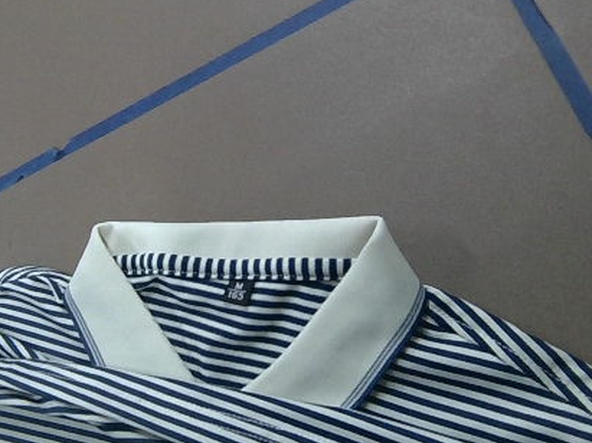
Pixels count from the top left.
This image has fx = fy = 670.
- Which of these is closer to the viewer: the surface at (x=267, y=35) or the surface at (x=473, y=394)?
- the surface at (x=473, y=394)
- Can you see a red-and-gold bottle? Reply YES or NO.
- NO
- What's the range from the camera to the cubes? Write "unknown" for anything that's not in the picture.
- unknown
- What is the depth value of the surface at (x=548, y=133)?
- 314 millimeters
